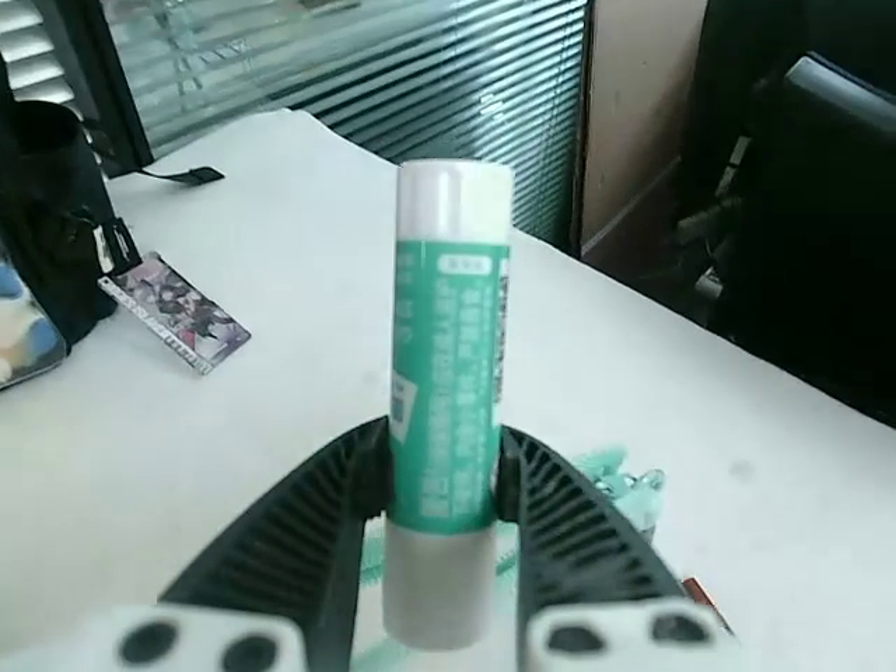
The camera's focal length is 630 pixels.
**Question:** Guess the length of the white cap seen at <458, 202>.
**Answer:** 0.022 metres.

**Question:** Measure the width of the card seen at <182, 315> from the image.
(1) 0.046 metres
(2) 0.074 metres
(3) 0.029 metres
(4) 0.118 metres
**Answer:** 1

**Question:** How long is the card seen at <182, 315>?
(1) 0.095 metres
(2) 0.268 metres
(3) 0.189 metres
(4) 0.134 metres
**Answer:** 1

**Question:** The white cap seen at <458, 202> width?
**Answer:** 0.015 metres.

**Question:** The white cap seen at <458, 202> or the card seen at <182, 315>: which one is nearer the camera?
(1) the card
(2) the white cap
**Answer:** 2

